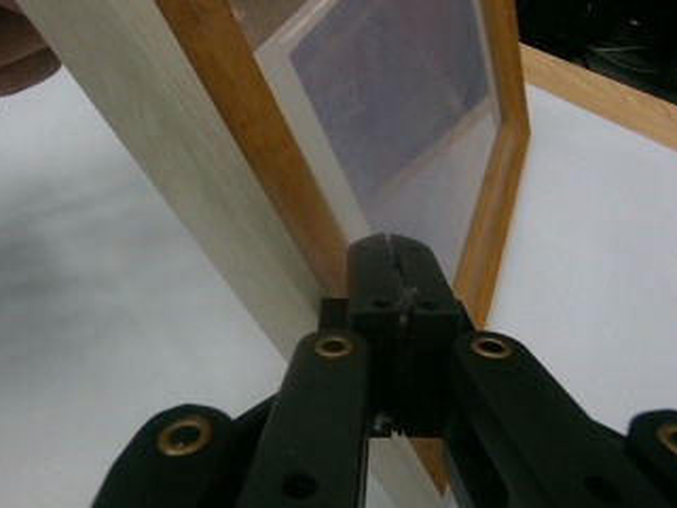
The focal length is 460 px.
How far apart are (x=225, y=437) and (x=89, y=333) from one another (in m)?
0.198

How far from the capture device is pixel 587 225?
268 millimetres

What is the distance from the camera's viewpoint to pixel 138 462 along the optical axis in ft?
0.174

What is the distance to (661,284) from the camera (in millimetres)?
239

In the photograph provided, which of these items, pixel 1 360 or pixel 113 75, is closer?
pixel 113 75

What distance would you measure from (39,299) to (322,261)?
0.205 meters

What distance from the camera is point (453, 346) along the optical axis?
0.073 m

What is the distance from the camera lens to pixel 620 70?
62.43 inches

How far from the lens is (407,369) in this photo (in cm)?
8.0

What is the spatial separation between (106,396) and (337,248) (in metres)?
0.152

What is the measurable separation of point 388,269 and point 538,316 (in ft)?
0.531

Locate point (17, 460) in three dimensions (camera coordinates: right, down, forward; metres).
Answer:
(-0.129, 0.083, 0.185)

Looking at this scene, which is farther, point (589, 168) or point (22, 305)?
point (589, 168)

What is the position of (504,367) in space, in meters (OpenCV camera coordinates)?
(0.024, 0.017, 0.067)

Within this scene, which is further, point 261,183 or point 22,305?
point 22,305

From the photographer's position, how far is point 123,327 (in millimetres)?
226

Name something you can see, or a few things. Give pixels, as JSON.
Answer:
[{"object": "glass", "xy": [400, 96]}]

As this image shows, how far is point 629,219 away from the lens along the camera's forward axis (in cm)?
27.1
